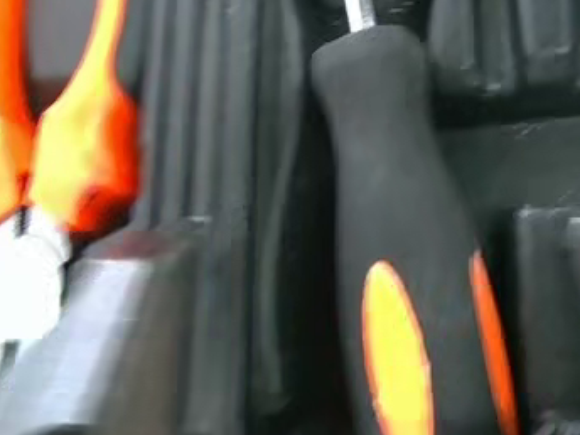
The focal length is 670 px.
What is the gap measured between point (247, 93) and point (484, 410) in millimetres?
63

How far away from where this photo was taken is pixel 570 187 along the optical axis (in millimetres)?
112

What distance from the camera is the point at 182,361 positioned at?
97 millimetres

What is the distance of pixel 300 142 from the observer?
0.12m

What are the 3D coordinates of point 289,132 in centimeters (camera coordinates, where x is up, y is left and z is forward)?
(1.5, 0.0, 11.5)

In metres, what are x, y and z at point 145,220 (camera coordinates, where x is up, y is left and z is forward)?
(0.000, 0.024, 0.114)

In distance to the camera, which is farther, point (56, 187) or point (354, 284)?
point (56, 187)

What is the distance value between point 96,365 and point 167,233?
3.7 centimetres

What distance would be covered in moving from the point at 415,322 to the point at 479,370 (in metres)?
0.01

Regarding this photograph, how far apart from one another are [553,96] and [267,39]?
2.02 inches

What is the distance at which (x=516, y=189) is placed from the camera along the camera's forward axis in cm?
11.6

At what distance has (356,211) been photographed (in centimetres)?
10.5

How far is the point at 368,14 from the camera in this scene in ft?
0.39

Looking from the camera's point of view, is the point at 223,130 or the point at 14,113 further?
the point at 14,113

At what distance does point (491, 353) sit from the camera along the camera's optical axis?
95 millimetres

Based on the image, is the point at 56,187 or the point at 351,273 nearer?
the point at 351,273

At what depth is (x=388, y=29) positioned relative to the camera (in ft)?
0.37

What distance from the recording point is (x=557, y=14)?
0.11 m

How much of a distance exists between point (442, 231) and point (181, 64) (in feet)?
0.18

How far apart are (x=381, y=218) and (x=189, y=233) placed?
3.0cm

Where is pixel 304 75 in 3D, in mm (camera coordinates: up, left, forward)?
(25, -2, 118)
